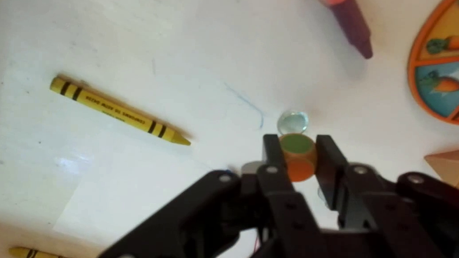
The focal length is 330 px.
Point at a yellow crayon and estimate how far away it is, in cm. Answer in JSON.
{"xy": [67, 89], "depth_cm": 18.1}
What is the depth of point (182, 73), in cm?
17.9
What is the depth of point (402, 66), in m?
0.172
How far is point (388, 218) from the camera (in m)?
0.092
